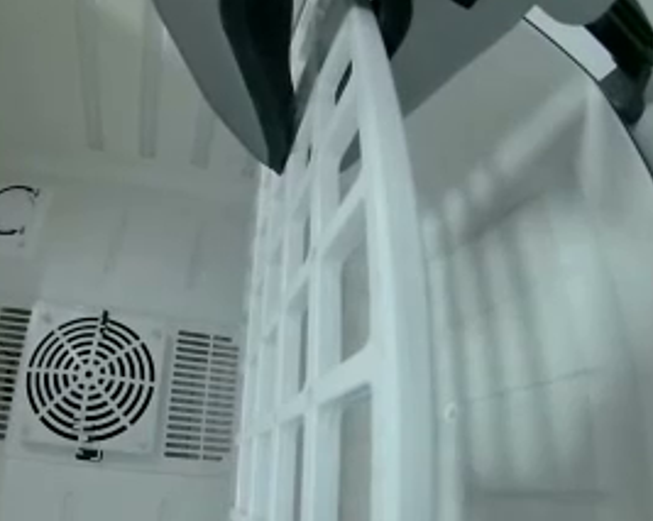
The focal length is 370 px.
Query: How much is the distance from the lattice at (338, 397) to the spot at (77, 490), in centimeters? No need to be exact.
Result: I'd say 19cm.
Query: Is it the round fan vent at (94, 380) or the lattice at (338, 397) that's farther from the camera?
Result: The round fan vent lies farther out.
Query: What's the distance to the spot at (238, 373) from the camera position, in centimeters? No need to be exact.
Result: Somewhere near 23cm.
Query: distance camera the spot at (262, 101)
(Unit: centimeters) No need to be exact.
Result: Depth: 12cm.
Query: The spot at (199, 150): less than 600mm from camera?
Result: yes
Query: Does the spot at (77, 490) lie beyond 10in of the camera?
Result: no
